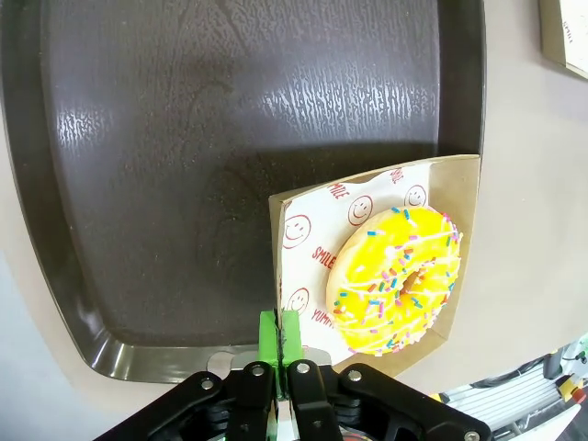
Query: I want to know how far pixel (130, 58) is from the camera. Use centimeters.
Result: Estimated at 16.1 cm.
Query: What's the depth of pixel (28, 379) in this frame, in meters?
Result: 0.259 m from the camera.
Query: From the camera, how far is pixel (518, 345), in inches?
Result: I'd say 11.9 in.
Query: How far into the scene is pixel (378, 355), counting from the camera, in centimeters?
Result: I'd say 20.1 cm.
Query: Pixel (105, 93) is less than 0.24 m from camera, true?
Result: Yes.
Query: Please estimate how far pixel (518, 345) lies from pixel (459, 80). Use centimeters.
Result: Estimated: 30.7 cm.
